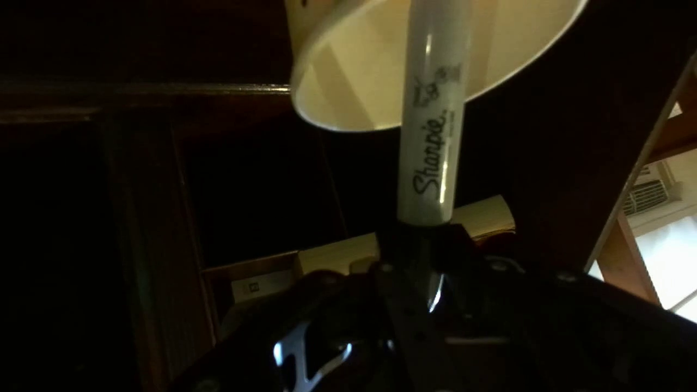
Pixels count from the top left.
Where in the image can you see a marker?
(433, 125)
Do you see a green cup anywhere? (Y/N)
N.
